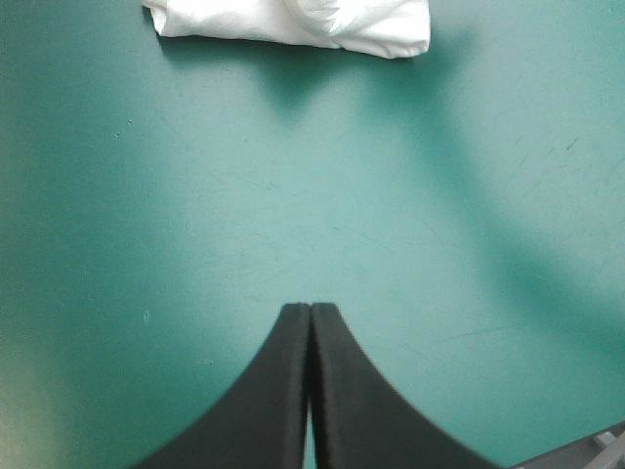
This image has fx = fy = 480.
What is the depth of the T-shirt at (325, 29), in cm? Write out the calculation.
Real span ≈ 21.6 cm
Opposite edges: (155, 29), (430, 29)
Apparent span = 430 − 155 = 275 px
Distance = focal length × real span ÷ apparent span = 480 × 21.6 ÷ 275 = 37.7 cm
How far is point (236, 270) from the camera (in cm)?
34.0
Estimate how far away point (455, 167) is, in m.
0.390
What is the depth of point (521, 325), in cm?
36.3
